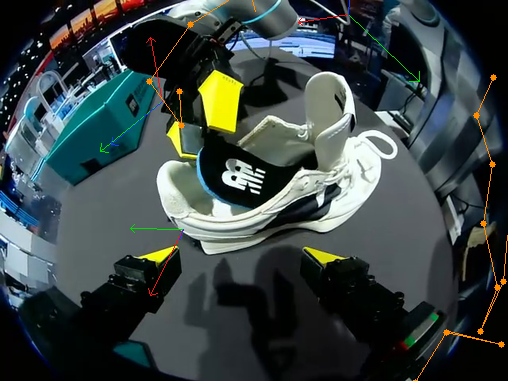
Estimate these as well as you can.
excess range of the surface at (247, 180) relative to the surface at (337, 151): 1.4 inches
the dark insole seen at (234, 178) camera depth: 5.4 inches
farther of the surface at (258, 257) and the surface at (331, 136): The surface at (258, 257)
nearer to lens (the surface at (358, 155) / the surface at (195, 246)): The surface at (358, 155)
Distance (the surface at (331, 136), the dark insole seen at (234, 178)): 3.2 inches
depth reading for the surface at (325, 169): 5.1 inches
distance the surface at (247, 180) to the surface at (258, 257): 4.2 inches
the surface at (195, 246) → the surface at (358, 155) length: 9.5 inches
